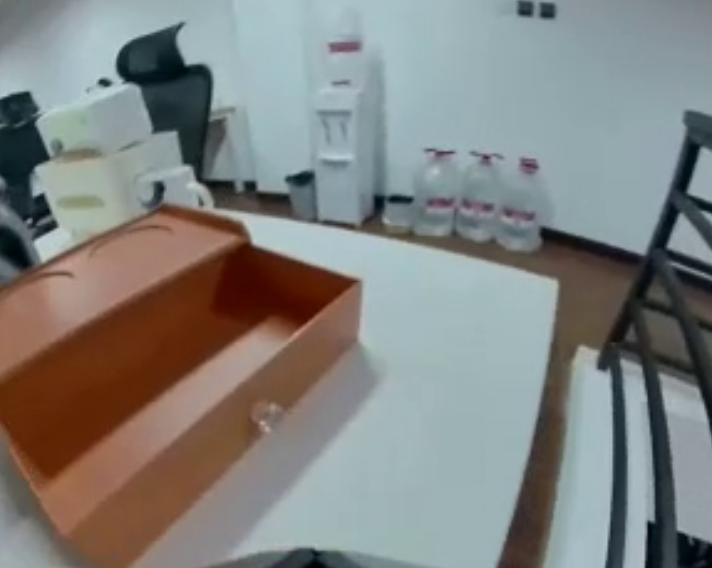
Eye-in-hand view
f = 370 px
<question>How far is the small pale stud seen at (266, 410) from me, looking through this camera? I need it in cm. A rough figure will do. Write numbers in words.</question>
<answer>Twenty-two centimetres.</answer>
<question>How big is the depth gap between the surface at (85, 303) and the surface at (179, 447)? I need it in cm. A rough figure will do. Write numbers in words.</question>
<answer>Six centimetres.</answer>
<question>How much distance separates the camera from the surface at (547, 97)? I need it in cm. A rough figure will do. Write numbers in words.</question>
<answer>One hundred ninety-three centimetres.</answer>
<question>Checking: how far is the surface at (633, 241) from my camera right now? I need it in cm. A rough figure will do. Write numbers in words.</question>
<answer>Two hundred two centimetres.</answer>
